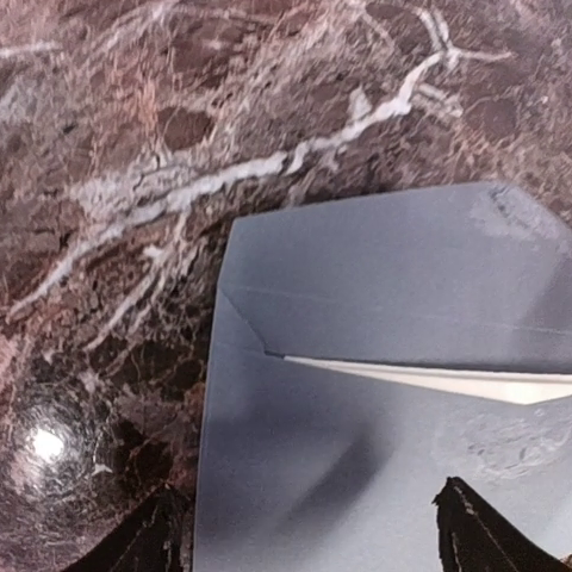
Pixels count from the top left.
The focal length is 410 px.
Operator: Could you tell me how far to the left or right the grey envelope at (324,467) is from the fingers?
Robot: right 0.004 meters
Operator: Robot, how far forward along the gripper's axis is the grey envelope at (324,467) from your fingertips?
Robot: approximately 0.019 meters
